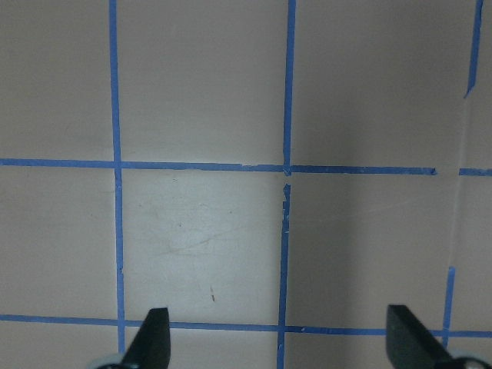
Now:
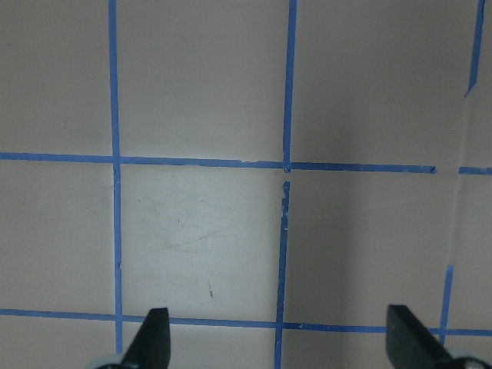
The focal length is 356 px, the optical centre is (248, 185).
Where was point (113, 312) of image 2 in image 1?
[115, 317]
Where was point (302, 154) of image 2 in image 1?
[302, 157]
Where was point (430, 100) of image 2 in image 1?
[430, 102]
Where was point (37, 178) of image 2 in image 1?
[38, 184]
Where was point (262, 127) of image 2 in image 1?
[262, 130]
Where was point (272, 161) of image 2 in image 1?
[273, 165]
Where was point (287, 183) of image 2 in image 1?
[287, 186]
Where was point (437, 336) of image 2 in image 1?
[440, 338]
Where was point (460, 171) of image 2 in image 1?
[461, 173]
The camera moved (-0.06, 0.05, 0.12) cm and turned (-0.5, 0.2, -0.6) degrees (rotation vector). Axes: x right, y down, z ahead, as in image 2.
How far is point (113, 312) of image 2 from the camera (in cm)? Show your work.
Match in image 1: (115, 317)
Lens distortion: small
With the camera's turn undone = (115, 317) rotated by (0.5, -0.2, 0.6) degrees = (113, 312)
Parallax in x = 113 - 113 = 0 px, too small to triangulate
Depth ≈ 53.7 cm
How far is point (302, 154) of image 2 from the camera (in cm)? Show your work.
Match in image 1: (302, 157)
Lens distortion: small
With the camera's turn undone = (302, 157) rotated by (0.5, -0.2, 0.6) degrees = (301, 154)
Parallax in x = 301 - 302 = -1 px, too small to triangulate
Depth ≈ 49.3 cm
